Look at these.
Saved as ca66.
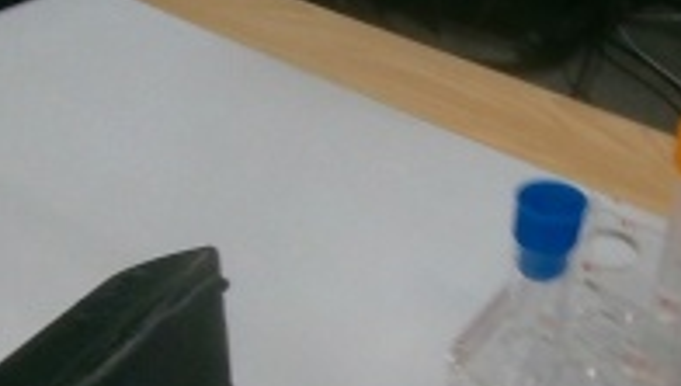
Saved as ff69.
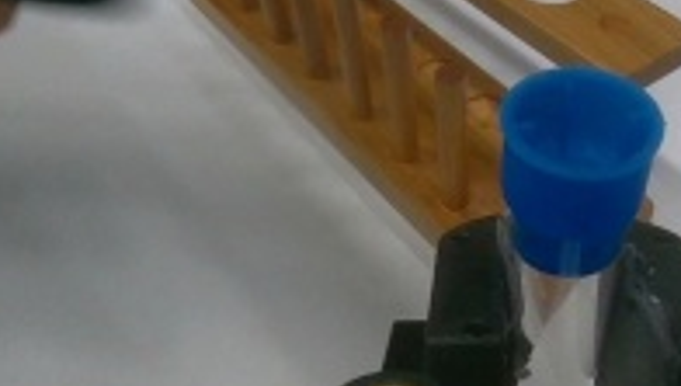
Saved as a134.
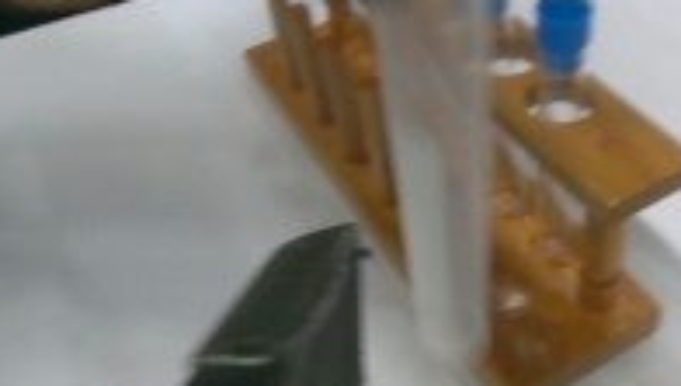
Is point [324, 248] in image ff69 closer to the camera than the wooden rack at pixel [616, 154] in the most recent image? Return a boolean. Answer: False
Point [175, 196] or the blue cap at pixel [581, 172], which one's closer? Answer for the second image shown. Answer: The blue cap at pixel [581, 172].
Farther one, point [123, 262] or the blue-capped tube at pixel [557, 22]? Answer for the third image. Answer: Point [123, 262].
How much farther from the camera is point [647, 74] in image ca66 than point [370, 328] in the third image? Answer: 1.360 meters.
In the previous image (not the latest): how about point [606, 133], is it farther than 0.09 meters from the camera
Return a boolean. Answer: False
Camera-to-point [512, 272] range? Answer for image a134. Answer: 0.276 meters.
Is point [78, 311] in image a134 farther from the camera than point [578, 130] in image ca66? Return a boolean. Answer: False
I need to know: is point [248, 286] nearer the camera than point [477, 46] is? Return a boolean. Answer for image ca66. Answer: True
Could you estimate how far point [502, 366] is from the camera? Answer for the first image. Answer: 0.186 meters.
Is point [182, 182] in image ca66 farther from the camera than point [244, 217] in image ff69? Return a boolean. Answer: True
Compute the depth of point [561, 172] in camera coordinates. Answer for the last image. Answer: 0.215 meters.
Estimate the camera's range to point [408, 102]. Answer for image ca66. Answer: 0.457 meters.
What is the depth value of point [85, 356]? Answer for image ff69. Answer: 0.258 meters.
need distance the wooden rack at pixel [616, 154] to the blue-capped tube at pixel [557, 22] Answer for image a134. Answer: 0.043 meters.
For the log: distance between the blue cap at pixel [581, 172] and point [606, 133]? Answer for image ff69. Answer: 0.006 meters.
